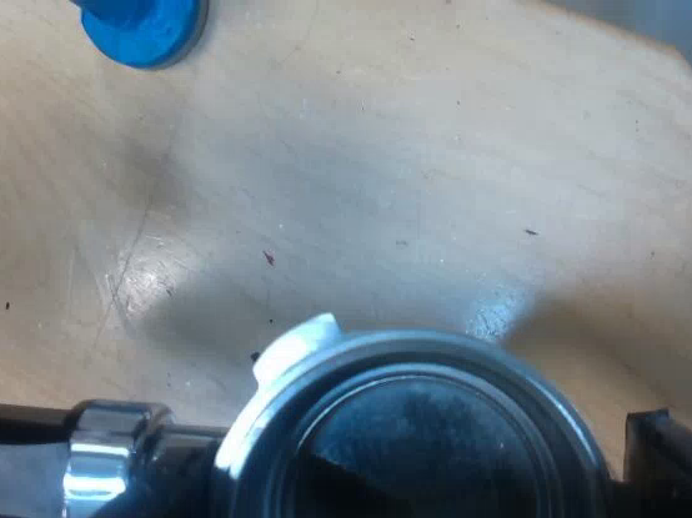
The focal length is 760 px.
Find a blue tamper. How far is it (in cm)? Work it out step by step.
Location: (144, 34)
Opposite edges: (88, 34), (200, 34)
Apparent size = 200 − 88 = 112 px
Real size ≈ 4.3 cm
Depth = focal length × real size ÷ apparent size = 760 × 4.3 ÷ 112 = 29.2 cm
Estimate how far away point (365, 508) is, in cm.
11.7
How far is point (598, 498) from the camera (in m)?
0.107
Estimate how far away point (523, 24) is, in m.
0.269
